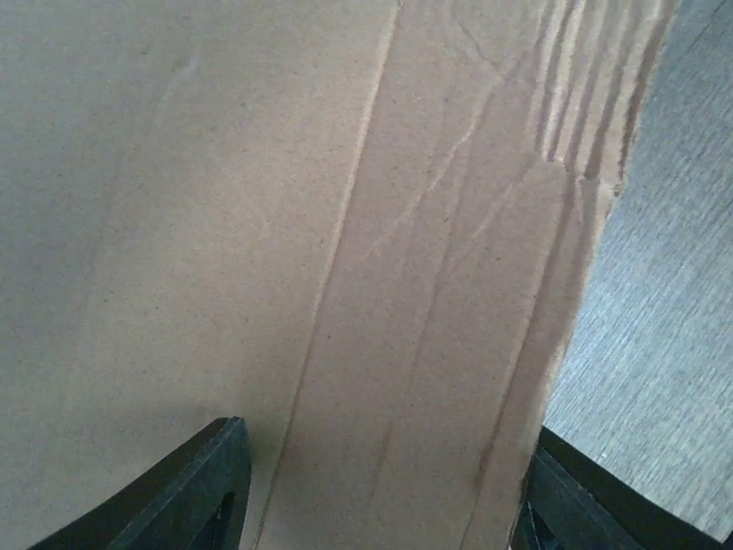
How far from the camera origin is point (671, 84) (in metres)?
0.165

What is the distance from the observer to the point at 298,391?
98mm

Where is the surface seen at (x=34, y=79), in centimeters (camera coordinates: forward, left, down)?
(9.7, 7.3, -4.3)

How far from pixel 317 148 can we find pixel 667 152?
0.141 meters

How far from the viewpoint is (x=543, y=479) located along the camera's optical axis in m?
0.071

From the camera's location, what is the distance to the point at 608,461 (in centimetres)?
17.1

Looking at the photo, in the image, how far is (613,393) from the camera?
0.169 metres

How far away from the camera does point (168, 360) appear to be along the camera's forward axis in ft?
0.321

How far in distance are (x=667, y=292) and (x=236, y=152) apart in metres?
0.162

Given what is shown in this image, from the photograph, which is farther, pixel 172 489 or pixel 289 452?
pixel 289 452

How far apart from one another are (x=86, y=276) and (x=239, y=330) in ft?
0.115

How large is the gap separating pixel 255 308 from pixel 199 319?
1.2 cm

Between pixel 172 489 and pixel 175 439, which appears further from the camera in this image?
pixel 175 439

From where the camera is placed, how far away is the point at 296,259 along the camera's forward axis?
0.098 meters

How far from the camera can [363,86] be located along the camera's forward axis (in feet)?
0.322

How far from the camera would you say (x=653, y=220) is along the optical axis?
167mm

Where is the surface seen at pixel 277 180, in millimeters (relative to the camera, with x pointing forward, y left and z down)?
(99, 21, -22)

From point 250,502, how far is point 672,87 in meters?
0.195

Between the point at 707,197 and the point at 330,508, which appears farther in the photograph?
the point at 707,197

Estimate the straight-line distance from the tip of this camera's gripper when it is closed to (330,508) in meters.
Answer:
0.017

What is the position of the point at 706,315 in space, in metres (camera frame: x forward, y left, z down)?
(0.171, -0.129, 0.014)

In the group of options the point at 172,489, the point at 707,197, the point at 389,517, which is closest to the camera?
the point at 172,489

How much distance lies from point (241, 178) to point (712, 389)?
0.190 metres

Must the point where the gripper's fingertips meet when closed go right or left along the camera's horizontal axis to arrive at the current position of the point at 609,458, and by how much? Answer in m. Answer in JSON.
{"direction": "right", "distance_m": 0.091}

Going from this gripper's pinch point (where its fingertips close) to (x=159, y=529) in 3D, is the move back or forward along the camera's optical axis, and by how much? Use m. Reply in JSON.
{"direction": "back", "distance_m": 0.037}

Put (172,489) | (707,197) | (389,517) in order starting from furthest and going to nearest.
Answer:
1. (707,197)
2. (389,517)
3. (172,489)

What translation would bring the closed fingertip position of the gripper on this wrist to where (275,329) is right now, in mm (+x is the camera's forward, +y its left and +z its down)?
(4, 22, -24)
